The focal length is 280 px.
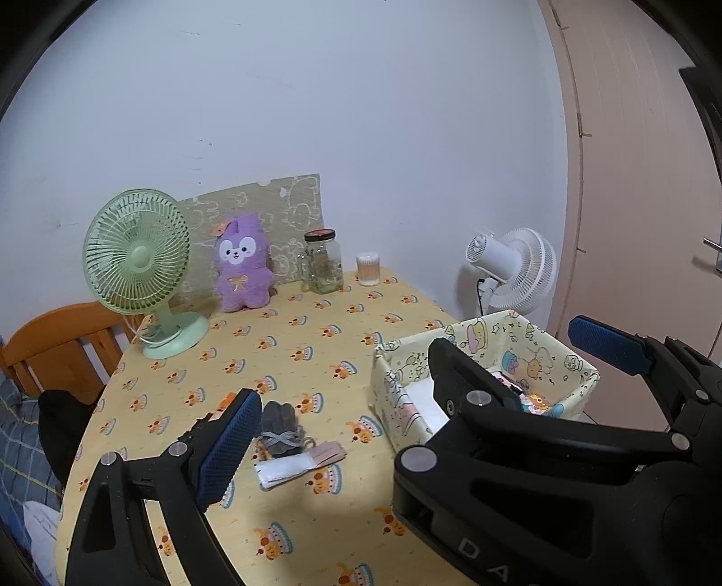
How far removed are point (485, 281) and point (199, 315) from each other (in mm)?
773

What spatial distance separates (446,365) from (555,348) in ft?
0.78

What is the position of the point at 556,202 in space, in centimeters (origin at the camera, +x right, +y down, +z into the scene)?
(83.8, -49.3, 92.6)

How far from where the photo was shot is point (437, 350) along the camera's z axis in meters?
0.11

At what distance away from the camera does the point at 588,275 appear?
901 mm

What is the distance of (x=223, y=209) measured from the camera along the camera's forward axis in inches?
23.19

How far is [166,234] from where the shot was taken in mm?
371

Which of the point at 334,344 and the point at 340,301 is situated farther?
the point at 340,301

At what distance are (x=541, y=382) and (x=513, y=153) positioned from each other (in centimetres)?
89.3

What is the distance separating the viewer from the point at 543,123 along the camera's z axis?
2.420 feet

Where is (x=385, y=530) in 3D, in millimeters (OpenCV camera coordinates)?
(19, 191, 193)

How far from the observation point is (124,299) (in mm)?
337

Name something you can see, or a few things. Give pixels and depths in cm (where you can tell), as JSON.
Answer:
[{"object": "table", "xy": [316, 343], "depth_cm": 47.0}, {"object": "glass jar", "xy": [321, 262]}, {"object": "green fan", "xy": [140, 275], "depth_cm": 34.2}, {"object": "purple plush toy", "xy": [242, 271], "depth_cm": 57.1}, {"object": "pink tag", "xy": [325, 453], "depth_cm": 25.5}, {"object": "folded white cloth", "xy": [289, 471], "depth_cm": 23.0}]

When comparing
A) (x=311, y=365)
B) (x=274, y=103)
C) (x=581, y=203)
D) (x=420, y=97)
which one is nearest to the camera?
(x=311, y=365)

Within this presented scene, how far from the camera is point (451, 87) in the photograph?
60.8 centimetres

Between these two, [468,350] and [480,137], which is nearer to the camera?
[468,350]

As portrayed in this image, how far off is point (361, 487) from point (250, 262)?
0.51 meters

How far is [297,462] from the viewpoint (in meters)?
0.24
